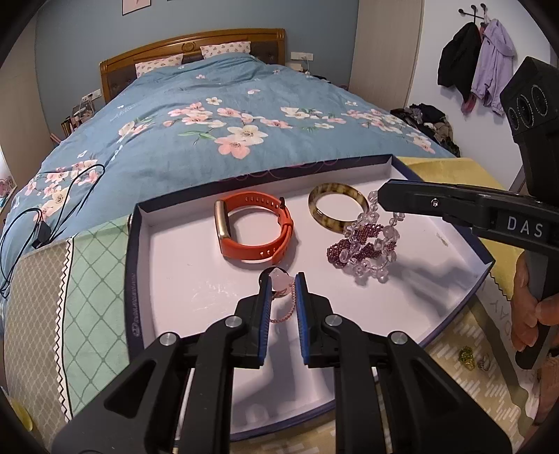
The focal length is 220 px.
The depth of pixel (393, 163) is 246 mm.
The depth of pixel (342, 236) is 184 mm.
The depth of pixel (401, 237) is 188 mm.
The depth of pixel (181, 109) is 548 mm.
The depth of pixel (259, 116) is 635 mm.
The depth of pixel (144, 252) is 153 mm.
